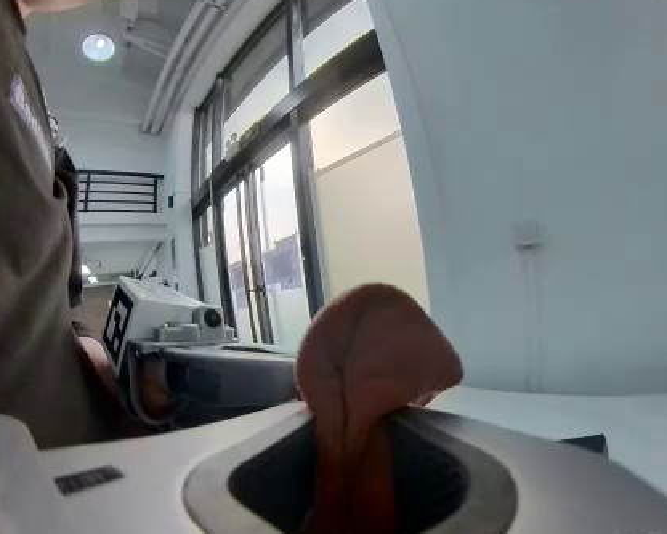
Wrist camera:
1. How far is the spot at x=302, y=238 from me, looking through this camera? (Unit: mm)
It's 1741 mm away.
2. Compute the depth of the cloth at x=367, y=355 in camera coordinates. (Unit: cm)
Around 9.5 cm.
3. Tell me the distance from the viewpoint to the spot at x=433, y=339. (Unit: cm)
9.7 cm or so.
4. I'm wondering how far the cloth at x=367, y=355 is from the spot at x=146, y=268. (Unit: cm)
Close to 614.8 cm.
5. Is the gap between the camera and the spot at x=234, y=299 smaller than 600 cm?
yes
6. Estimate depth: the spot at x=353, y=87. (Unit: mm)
Close to 1484 mm.
